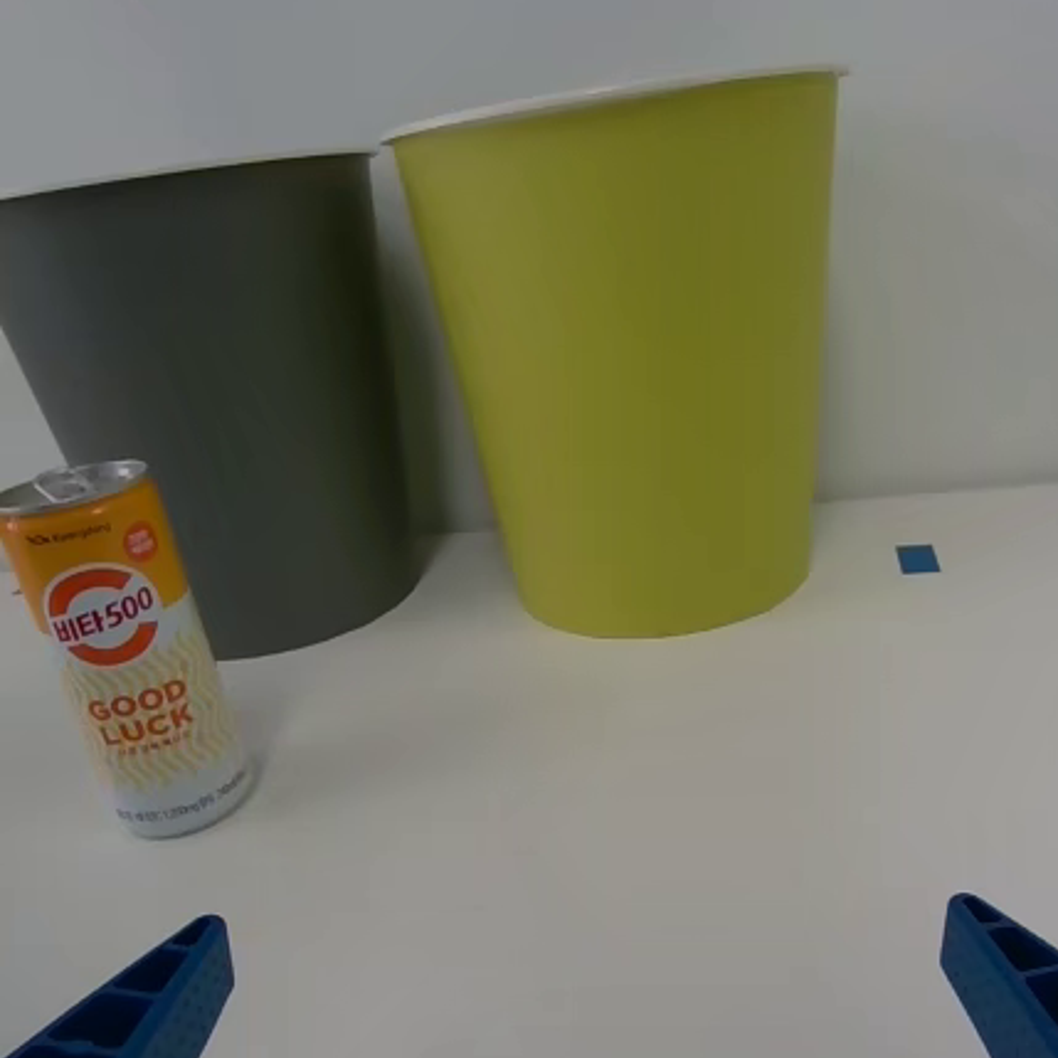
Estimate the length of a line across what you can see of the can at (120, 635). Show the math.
Physical span ≈ 14.0 cm
Endpoints: (63, 469), (189, 832)
Span in pixels = √((189 - 63)² + (832 - 469)²) = 384 px
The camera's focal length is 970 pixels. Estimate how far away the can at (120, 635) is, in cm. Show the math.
Distance from the camera = focal length · physical span / span in pixels = 970 · 14.0 / 384 = 35.4 cm
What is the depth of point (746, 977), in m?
0.27
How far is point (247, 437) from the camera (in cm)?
45.7
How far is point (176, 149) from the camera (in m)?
0.55
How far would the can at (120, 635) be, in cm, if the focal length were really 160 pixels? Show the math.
Distance from the camera = focal length · physical span / span in pixels = 160 · 14.0 / 384 = 5.8 cm
